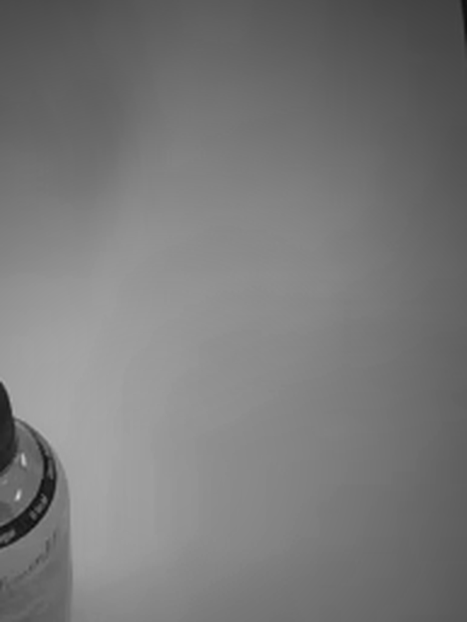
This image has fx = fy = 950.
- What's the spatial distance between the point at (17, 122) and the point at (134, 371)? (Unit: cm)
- 22.0 centimeters
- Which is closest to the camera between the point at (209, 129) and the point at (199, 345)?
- The point at (199, 345)
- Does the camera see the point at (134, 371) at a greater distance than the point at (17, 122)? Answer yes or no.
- No
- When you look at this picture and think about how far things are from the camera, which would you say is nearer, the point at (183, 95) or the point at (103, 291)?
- The point at (103, 291)
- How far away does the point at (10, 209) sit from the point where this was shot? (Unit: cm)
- 60.5 centimeters
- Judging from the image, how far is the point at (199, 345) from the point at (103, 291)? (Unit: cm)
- 6.8 centimeters
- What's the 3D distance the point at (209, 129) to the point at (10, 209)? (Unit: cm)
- 15.4 centimeters
